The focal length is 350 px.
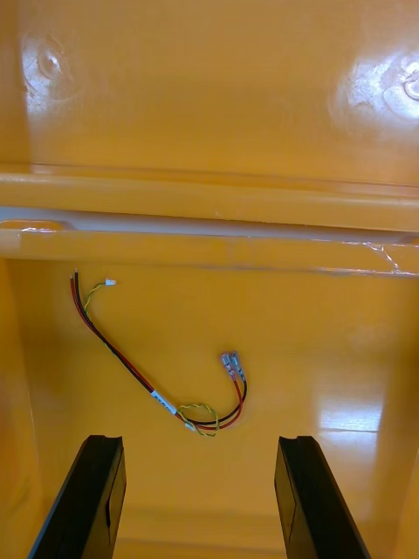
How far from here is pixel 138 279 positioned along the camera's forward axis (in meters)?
0.232

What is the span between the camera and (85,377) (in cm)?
25.6

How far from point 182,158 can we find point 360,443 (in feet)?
0.812

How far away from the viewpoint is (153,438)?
0.270m

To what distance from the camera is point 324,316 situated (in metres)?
0.234

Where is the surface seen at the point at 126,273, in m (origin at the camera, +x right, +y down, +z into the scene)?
(-0.051, -0.004, 0.231)

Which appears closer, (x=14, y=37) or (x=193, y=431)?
(x=14, y=37)

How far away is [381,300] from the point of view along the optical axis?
0.229 meters

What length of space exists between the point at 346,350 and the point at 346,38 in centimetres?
19.1

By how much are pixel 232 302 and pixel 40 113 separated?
0.547 ft

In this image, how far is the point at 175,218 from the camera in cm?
15.8

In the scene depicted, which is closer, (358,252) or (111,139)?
(358,252)

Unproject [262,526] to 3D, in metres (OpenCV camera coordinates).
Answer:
(0.052, 0.213, 0.293)

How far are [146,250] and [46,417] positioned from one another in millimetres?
191

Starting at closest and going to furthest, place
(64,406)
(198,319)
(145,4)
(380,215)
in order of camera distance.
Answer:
(380,215), (145,4), (198,319), (64,406)

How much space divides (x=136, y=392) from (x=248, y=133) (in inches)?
7.69

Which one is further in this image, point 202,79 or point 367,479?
point 367,479

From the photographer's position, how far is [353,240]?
0.156 metres

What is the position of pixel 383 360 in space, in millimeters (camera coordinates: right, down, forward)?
(128, 57, 242)

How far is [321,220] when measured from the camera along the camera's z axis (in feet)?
0.498

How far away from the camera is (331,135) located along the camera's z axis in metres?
0.200

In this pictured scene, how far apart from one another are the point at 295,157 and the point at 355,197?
0.066m

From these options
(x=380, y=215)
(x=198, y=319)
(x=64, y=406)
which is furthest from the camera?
(x=64, y=406)
